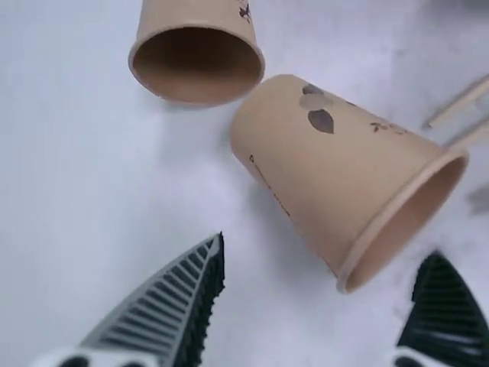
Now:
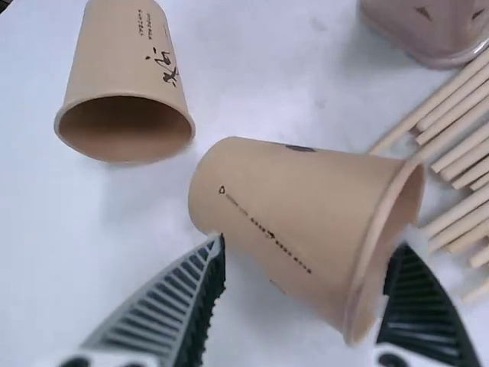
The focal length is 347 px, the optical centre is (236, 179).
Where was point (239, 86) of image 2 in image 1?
[313, 29]
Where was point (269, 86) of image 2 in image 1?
[346, 31]
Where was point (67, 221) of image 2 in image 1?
[125, 161]
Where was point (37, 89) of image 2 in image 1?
[98, 27]
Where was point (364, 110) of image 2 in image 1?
[452, 61]
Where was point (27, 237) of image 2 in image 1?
[84, 174]
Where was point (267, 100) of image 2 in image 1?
[342, 46]
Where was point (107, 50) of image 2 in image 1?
out of view
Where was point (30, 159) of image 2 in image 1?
[90, 98]
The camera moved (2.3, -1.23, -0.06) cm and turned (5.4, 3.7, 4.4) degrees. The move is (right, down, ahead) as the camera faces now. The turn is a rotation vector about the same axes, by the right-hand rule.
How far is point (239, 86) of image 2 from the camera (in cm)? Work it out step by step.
Match in image 1: (313, 29)
Lens distortion: small
Without the rotation = (313, 29) rotated by (-5.4, -3.7, -4.4) degrees = (278, 63)
Disparity in x = 278 - 239 = 39 px
Pixels from centre = 278 - 236 = 42 px
Depth = (focal length * move right - pixels from centre * move ahead) / disparity = (347 * 2.3 - 42 * (-0.06)) / 39 = (798.1 - (-2.52)) / 39 = 800.62 / 39 = 20.5 cm
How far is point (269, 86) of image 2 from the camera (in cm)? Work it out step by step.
Match in image 1: (346, 31)
Lens distortion: small
Without the rotation = (346, 31) rotated by (-5.4, -3.7, -4.4) degrees = (309, 64)
Disparity in x = 309 - 269 = 40 px
Pixels from centre = 309 - 236 = 73 px
Depth = (focal length * move right - pixels from centre * move ahead) / disparity = (347 * 2.3 - 73 * (-0.06)) / 40 = (798.1 - (-4.38)) / 40 = 802.48 / 40 = 20.1 cm
